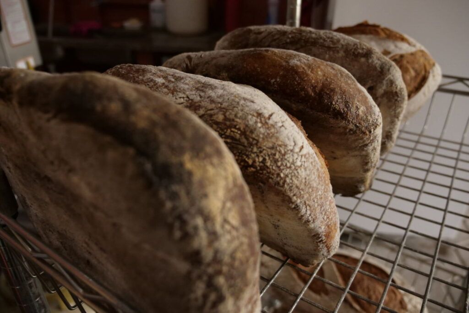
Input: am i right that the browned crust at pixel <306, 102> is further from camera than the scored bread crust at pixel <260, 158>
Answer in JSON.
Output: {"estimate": true}
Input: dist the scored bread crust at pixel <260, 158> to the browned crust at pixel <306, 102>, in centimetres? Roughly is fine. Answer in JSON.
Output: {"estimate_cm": 12}
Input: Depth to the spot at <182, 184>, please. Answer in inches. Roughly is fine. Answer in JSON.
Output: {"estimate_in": 15}
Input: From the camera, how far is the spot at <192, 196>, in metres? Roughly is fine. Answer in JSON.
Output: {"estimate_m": 0.39}
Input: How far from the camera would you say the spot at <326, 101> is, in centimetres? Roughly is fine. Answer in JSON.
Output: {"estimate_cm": 61}
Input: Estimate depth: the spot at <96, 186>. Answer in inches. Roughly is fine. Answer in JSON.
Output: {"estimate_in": 16}
